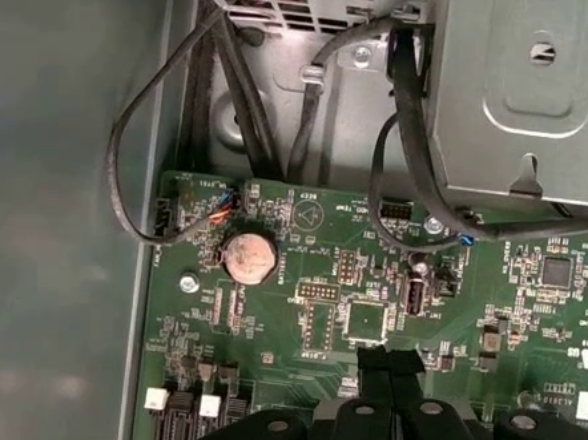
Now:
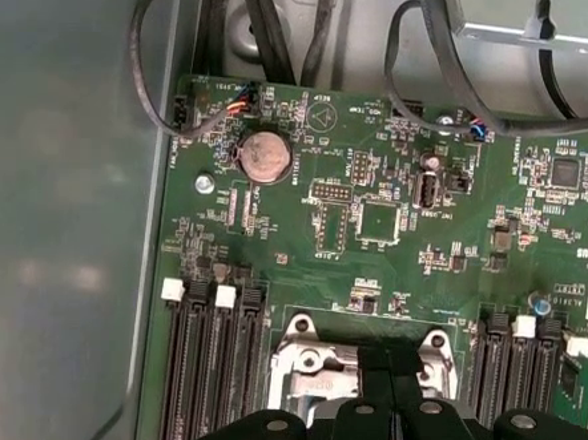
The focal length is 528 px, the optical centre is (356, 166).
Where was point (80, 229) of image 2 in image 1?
[56, 368]
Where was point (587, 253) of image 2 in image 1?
[578, 352]
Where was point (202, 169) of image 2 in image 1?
[187, 268]
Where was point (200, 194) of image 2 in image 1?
[184, 293]
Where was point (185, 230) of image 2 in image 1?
[170, 329]
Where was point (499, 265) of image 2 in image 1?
[488, 364]
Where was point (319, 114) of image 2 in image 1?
[306, 213]
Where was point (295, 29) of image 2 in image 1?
[282, 116]
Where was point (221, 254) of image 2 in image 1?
[206, 353]
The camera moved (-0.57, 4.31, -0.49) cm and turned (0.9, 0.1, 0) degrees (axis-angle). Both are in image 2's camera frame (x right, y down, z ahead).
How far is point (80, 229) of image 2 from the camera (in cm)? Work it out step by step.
Same point in image 1: (56, 368)
Lens distortion: small
With the camera's turn undone = (56, 368) rotated by (-0.9, -0.1, 0) degrees = (53, 378)
Disparity in y = 378 - 229 = 149 px
Pixels from centre = 378 - 166 = 212 px
Depth = (focal length · move down - pixels from centre · move ahead) / disparity = (528 · 4.31 - 212 · (-0.49)) / 149 = (2275.68 - (-103.88)) / 149 = 2379.56 / 149 = 16.0 cm
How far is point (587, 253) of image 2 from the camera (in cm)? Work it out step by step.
Same point in image 1: (578, 352)
Lens distortion: small
With the camera's turn undone = (578, 352) rotated by (-0.9, -0.1, 0) degrees = (578, 361)
Disparity in y = 361 - 253 = 108 px
Pixels from centre = 361 - 166 = 195 px
Depth = (focal length · move down - pixels from centre · move ahead) / disparity = (528 · 4.31 - 195 · (-0.49)) / 108 = (2275.68 - (-95.55)) / 108 = 2371.23 / 108 = 22.0 cm
